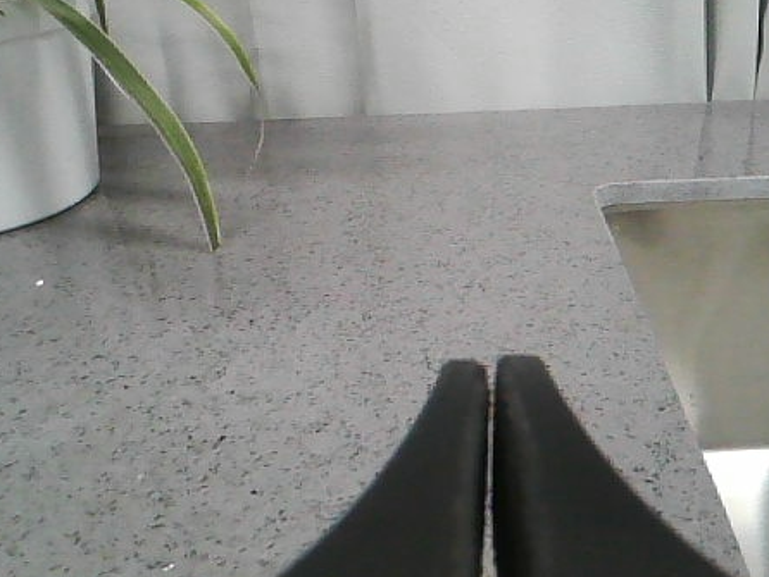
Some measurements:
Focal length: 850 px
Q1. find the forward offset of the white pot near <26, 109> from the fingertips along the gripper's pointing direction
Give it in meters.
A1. 0.364 meters

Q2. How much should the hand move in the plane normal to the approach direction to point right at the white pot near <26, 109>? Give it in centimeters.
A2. Left: 25.2 centimeters and down: 5.7 centimeters

